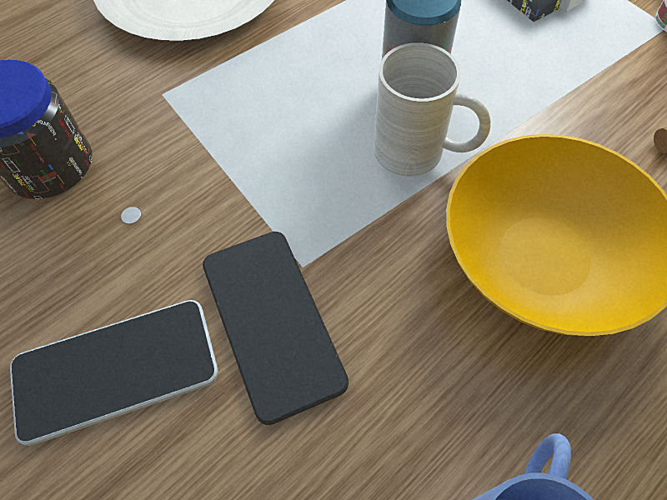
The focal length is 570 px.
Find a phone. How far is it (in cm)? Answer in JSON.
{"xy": [274, 328], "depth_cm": 47.5}
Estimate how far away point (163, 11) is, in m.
0.676
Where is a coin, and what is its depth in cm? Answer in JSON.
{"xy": [131, 215], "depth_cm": 53.9}
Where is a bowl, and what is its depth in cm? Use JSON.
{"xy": [561, 234], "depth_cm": 51.9}
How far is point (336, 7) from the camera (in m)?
0.680
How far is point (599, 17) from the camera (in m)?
0.663
